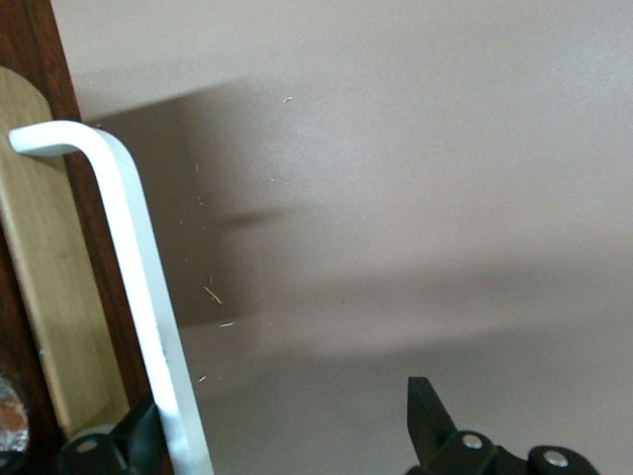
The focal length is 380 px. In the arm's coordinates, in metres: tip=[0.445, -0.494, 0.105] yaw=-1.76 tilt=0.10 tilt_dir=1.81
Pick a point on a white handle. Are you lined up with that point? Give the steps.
White handle: pixel (46, 139)
Spot straight below the gripper: (320, 306)
Offset right in the picture ≈ -0.073 m
Offset up in the picture ≈ 0.102 m
Picture right, in the arm's axes = (cos(yaw), sin(yaw)) = (cos(-1.76), sin(-1.76)) = (-0.188, -0.982)
Picture up, in the arm's axes = (-sin(yaw), cos(yaw)) = (0.982, -0.188)
Move = offset right × picture right + offset up × picture up = -0.073 × (-0.188, -0.982) + 0.102 × (0.982, -0.188) = (0.114, 0.053) m
Target = tip + move = (0.445, -0.494) + (0.114, 0.053) = (0.559, -0.441) m
Length of the move = √(0.114² + 0.053²) = 0.126 m
Lined up (within 0.02 m)? 0.126 ≥ 0.02, so no
